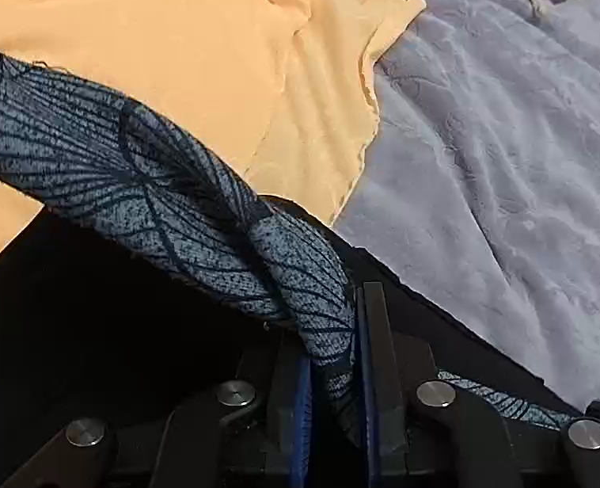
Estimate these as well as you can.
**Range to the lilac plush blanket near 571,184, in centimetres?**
39.7 cm

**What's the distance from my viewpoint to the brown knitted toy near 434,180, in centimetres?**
not in view

